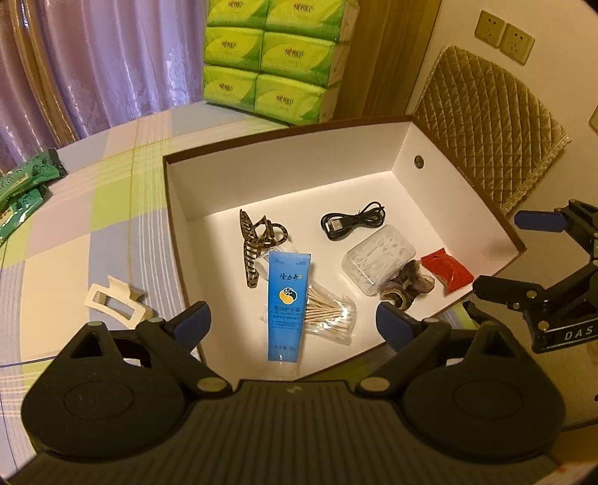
**Which way should the gripper drift, right or left, to bump into the red packet at (453, 275)?**
right

**After rotating the image 180 degrees, is the blue tube on the right or left of the red packet at (453, 275)?**
right

